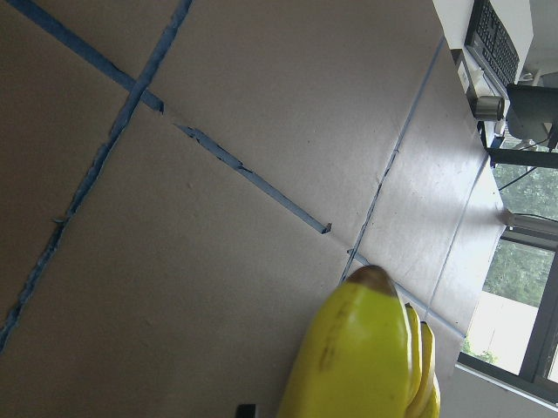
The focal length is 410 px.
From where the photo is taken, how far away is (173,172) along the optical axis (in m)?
0.341

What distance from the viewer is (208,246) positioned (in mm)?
387

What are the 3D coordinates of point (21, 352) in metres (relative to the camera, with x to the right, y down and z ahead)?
(-0.179, 0.098, 0.280)

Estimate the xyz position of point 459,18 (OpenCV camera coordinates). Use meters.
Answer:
(0.415, -0.443, 0.929)

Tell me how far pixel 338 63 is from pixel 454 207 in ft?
1.772

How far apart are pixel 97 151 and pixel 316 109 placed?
0.257 metres

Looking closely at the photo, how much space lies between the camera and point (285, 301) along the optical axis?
1.629ft

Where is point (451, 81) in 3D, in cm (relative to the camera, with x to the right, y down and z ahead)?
(30.8, -23.4, 72.7)

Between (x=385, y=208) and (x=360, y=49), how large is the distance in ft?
0.822

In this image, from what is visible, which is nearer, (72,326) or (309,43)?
(72,326)

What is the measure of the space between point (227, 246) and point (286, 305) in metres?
0.137

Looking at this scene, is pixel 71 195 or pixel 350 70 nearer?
pixel 71 195

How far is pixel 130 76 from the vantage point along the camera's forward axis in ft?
0.976

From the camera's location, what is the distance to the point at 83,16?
266mm

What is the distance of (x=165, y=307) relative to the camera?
36.4 centimetres

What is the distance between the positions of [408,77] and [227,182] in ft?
1.222

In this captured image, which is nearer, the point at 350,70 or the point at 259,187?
the point at 259,187

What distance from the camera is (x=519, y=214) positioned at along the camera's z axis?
1.239 m

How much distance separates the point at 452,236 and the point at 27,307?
0.851 metres

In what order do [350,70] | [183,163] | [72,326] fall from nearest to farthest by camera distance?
[72,326] → [183,163] → [350,70]

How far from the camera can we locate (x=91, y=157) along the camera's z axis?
0.289 metres

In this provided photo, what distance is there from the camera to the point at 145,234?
13.13 inches

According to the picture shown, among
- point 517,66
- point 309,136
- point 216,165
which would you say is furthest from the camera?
point 517,66
